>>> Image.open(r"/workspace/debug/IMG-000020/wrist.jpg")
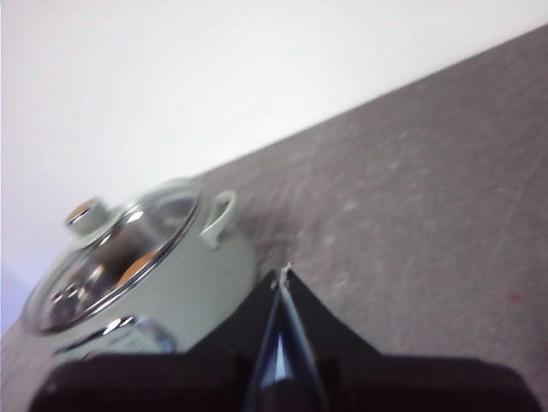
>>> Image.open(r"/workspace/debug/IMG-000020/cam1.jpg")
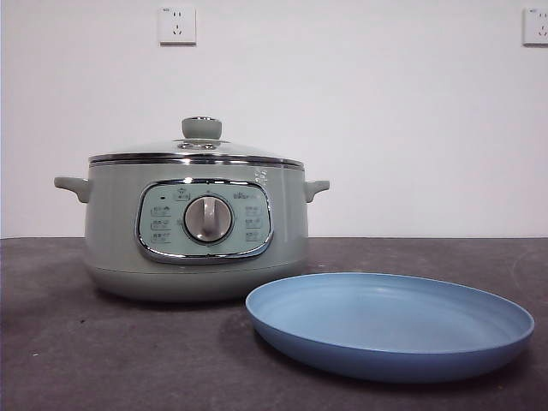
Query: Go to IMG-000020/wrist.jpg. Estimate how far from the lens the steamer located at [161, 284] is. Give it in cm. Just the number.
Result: 36.4
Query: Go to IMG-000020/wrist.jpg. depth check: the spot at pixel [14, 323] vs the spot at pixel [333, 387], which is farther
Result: spot at pixel [14, 323]
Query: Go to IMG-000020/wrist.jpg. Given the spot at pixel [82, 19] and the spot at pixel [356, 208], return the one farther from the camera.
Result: spot at pixel [82, 19]
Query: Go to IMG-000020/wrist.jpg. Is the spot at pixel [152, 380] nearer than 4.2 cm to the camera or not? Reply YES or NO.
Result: NO.
